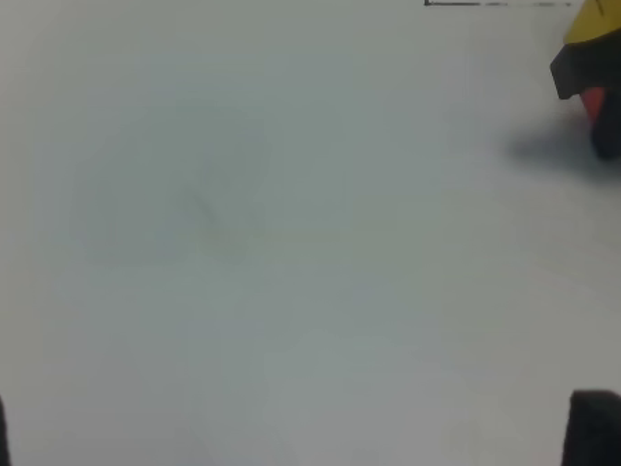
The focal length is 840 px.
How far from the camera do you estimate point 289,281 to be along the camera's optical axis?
0.40m

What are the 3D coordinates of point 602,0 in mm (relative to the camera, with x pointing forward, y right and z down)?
(487, 166, -132)

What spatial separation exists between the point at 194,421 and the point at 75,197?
0.425 ft

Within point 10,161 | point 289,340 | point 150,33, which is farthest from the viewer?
point 150,33

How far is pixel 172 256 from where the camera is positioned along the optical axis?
400 mm

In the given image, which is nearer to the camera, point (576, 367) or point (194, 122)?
point (576, 367)

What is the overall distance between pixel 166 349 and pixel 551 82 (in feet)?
0.91

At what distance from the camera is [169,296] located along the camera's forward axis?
0.39m

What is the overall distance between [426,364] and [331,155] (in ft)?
0.41

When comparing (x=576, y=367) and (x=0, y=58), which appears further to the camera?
(x=0, y=58)

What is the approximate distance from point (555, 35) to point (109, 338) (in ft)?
1.08

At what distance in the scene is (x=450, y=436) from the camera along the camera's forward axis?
0.37 m

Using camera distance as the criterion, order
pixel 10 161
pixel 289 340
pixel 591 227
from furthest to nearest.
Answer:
pixel 591 227, pixel 10 161, pixel 289 340

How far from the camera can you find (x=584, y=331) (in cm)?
41.0

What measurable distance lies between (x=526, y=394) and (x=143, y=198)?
0.668ft

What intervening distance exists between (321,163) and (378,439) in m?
0.15

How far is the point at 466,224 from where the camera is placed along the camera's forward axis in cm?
43.5

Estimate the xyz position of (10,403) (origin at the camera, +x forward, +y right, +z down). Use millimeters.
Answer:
(350, -126, 71)

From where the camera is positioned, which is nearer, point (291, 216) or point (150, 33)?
point (291, 216)

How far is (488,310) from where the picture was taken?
16.09 inches

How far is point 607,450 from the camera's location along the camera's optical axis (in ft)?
0.34

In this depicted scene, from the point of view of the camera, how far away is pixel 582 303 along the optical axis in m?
0.42

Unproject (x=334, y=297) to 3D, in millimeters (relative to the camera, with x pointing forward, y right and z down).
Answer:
(400, 11, 31)
